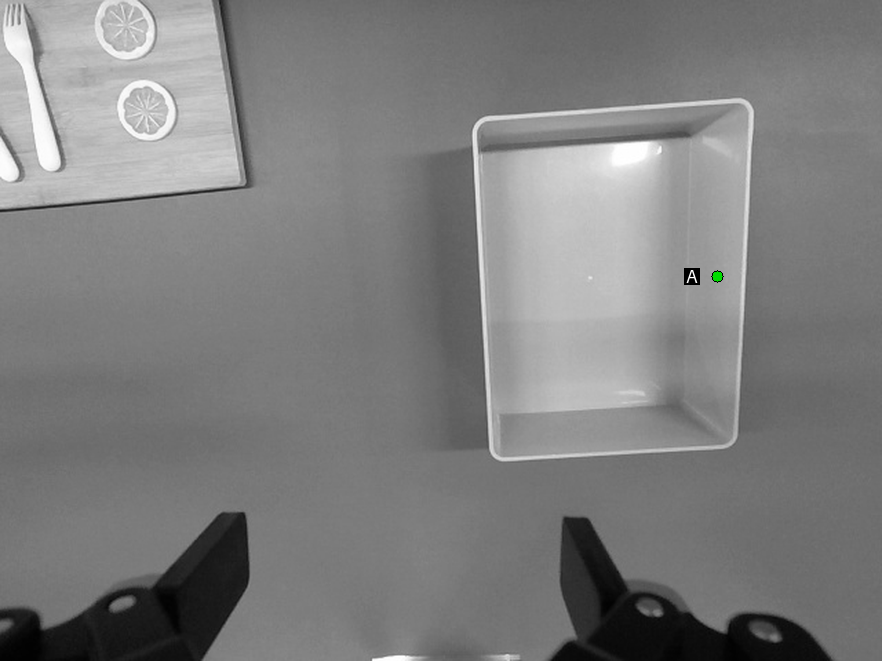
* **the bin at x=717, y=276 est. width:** 25.9 centimeters.
